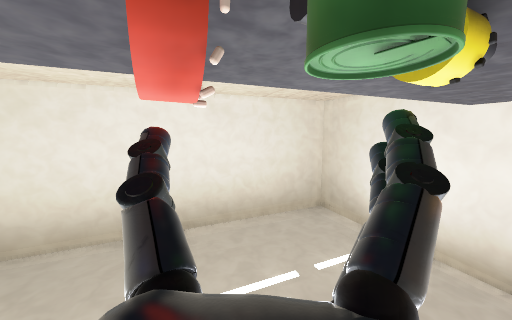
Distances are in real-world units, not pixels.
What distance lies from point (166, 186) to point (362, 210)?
610.5 centimetres

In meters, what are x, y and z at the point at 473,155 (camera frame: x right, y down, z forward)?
(3.488, -0.072, 3.394)

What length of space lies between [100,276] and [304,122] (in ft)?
18.793

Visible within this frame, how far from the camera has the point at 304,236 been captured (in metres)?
4.845

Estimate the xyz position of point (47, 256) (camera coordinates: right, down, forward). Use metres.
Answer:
(-4.029, 1.865, 4.090)

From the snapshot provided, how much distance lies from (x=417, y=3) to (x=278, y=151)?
5971 millimetres

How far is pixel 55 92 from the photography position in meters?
3.959

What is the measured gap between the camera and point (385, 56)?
99 mm

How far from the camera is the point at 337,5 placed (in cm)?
8.3

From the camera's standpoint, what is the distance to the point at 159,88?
0.415 feet

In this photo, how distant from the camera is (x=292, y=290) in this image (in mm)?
3198

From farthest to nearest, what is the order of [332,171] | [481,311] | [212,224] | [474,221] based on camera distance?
[332,171]
[212,224]
[474,221]
[481,311]

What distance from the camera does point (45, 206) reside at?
4.100m

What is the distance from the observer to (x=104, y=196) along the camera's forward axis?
446.8 centimetres

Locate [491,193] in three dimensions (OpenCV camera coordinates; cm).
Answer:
(359.3, 51.1, 322.9)

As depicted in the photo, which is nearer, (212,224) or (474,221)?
(474,221)

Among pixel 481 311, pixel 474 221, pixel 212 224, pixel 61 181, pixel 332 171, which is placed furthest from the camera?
pixel 332 171

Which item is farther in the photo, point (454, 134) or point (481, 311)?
point (454, 134)

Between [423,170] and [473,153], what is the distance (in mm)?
4781

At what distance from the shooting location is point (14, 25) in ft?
0.805

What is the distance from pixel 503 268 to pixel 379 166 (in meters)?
5.015

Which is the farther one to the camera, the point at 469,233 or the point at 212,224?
the point at 212,224

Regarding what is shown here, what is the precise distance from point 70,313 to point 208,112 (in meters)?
4.142
